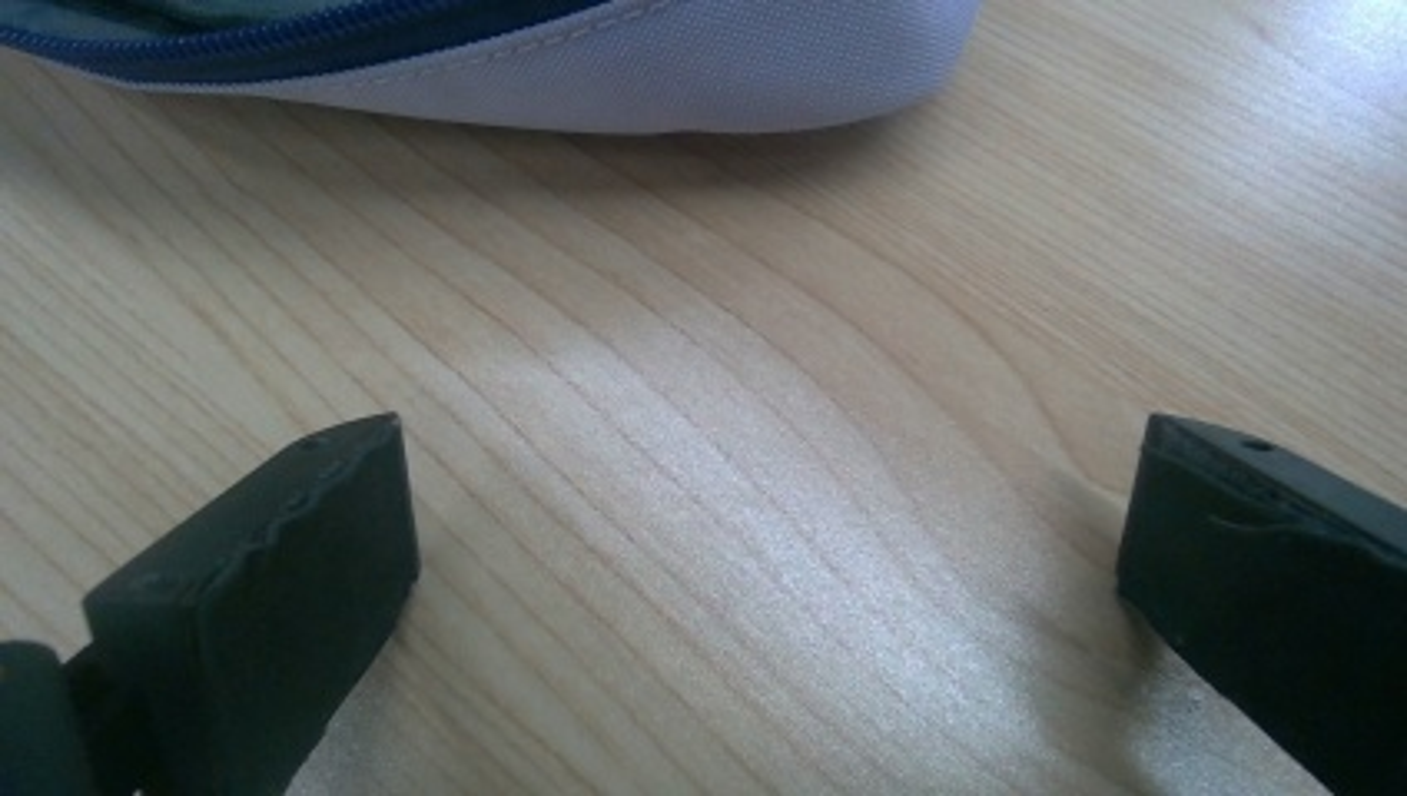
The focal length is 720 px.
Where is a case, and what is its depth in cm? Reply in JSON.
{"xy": [665, 74], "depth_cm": 9.8}
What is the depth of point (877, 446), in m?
0.103
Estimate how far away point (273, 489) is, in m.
0.064
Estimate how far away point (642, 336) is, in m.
0.111
